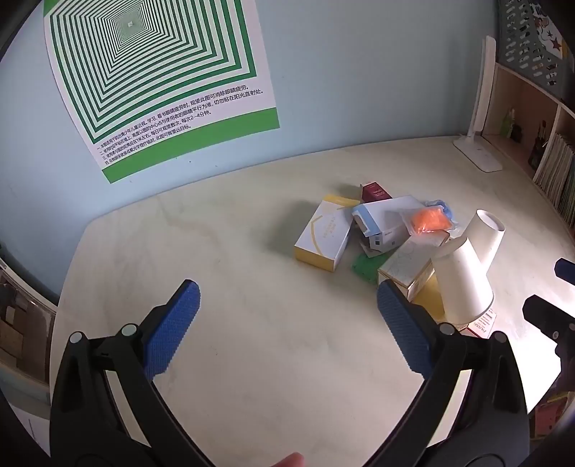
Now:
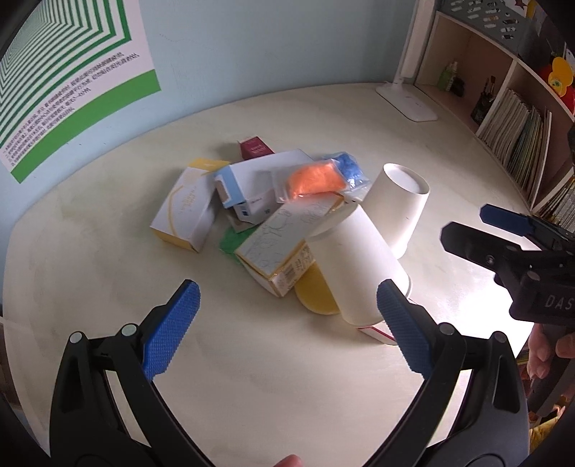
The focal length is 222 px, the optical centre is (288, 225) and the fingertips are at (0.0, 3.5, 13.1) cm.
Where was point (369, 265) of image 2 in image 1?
[474, 281]
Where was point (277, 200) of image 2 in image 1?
[409, 233]
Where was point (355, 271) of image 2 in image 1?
[465, 284]
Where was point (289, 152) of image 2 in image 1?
[405, 197]
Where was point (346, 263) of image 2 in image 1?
[460, 277]
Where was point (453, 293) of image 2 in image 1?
[516, 312]
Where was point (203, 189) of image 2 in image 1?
[342, 220]
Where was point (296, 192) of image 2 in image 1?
[420, 228]
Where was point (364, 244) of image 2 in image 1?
[471, 264]
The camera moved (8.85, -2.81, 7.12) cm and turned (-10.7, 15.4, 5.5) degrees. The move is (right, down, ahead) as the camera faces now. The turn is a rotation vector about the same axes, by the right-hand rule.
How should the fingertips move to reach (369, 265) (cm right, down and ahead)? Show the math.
In image 1: (474, 281)
Lens distortion: too large to triangulate
Estimated depth ~ 15.6 cm
Right of the camera ~ 6.0 cm
Down from the camera ~ 3.0 cm
From the fingertips = (right, down, depth) - fingertips = (6.0, 3.0, 15.6) - (0.0, 3.5, 13.1) = (6.0, -0.5, 2.5) cm
Between the fingers? no
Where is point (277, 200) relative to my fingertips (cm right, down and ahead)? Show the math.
In image 1: (409, 233)
Lens distortion: too large to triangulate
Estimated depth ~ 20.9 cm
Right of the camera = (x - centre x) * depth / focal length = (277 - 288) * 20.9 / 222 = -1.0 cm
Down from the camera = (y - centre y) * depth / focal length = (200 - 225) * 20.9 / 222 = -2.4 cm
From the fingertips = (right, down, depth) - fingertips = (-1.0, -2.4, 20.9) - (0.0, 3.5, 13.1) = (-1.0, -5.9, 7.8) cm
Between the fingers? no
